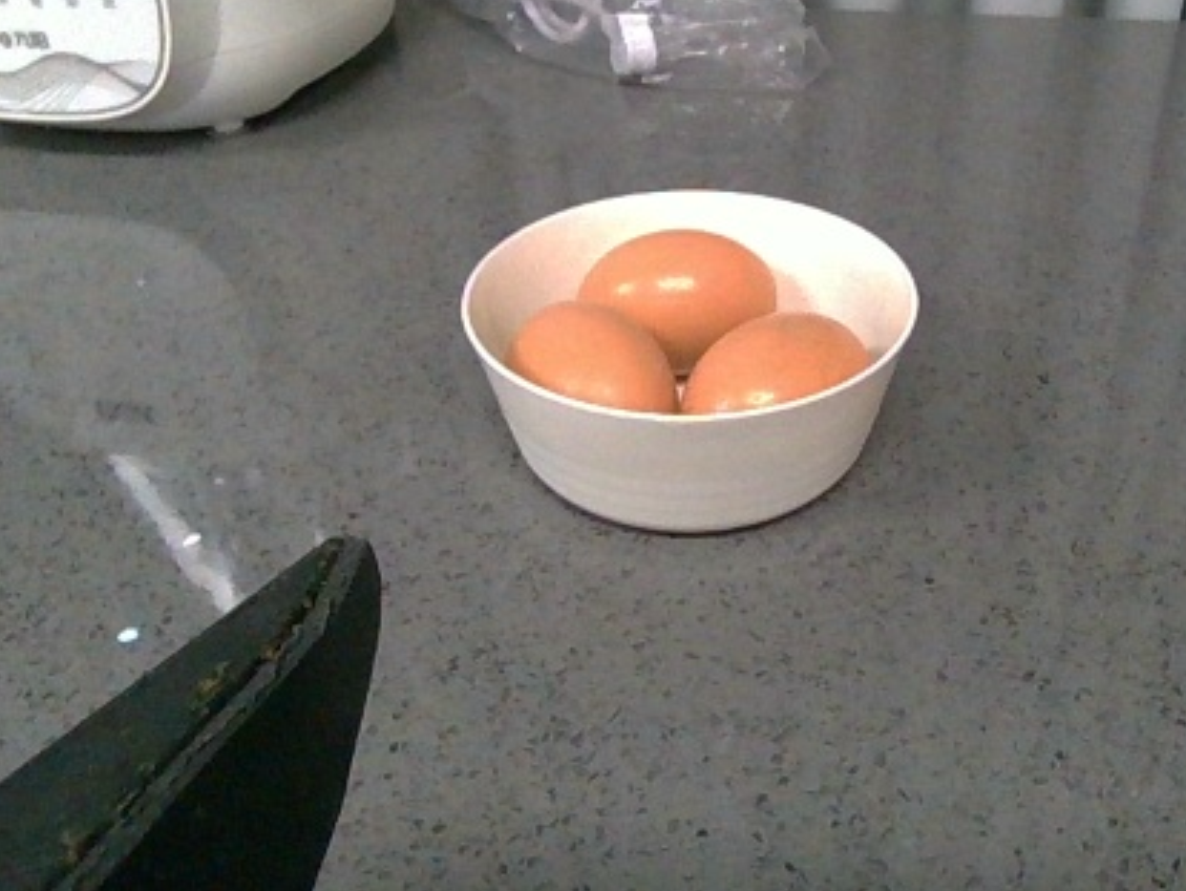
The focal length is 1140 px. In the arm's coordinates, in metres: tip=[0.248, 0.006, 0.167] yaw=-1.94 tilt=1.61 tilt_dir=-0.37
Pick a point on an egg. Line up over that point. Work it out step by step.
Egg: at (780, 356)
Where the gripper would land: below the image
Offset right in the image: about 0.002 m
Offset up in the image: about 0.165 m
Image right, in the arm's axes = (cos(yaw), sin(yaw)) = (cos(-1.94), sin(-1.94)) = (-0.361, -0.933)
Image up, in the arm's axes = (-sin(yaw), cos(yaw)) = (0.933, -0.361)
Move = offset right * image right + offset up * image up = 0.002 * (-0.361, -0.933) + 0.165 * (0.933, -0.361) = (0.153, -0.061) m
Goal = tip + move = (0.248, 0.006) + (0.153, -0.061) = (0.401, -0.055) m
Distance to move = sqrt(0.153^2 + (-0.061)^2) = 0.165 m
Lined up before moving (within 0.02 m)? 0.165 >= 0.02, so no
